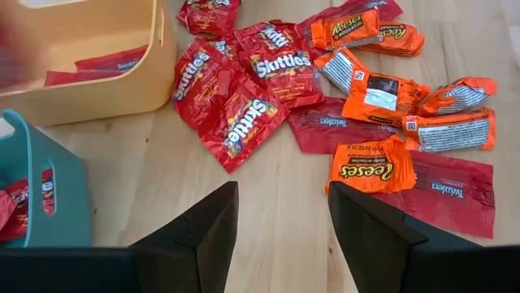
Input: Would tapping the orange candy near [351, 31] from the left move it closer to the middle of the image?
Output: No
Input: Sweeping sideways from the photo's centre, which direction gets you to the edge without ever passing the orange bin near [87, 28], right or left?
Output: Right
